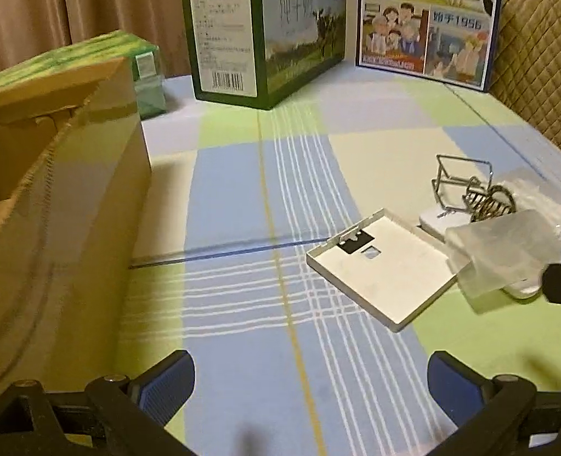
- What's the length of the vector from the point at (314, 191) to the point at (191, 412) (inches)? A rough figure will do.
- Roughly 9 in
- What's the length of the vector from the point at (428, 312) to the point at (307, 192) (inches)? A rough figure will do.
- Roughly 6 in
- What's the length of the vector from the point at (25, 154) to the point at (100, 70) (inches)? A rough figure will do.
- Roughly 5 in
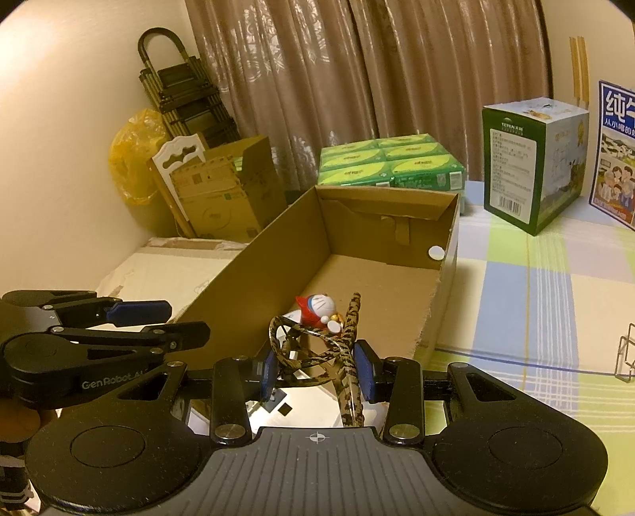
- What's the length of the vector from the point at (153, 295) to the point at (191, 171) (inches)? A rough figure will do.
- Roughly 21 in
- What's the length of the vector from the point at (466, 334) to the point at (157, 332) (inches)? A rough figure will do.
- Roughly 13 in
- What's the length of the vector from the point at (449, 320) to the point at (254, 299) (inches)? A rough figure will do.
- Roughly 10 in
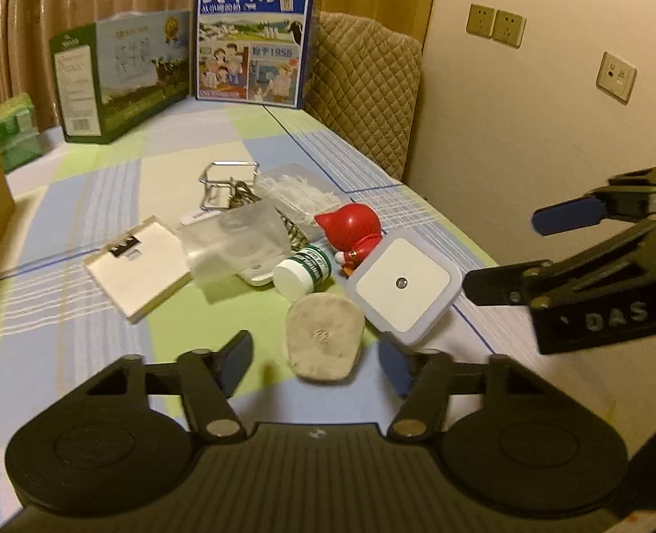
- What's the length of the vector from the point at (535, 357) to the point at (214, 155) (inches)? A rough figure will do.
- Roughly 17 in
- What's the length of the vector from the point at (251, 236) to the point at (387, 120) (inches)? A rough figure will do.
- Roughly 28 in
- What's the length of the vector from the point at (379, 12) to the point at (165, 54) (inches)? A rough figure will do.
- Roughly 21 in
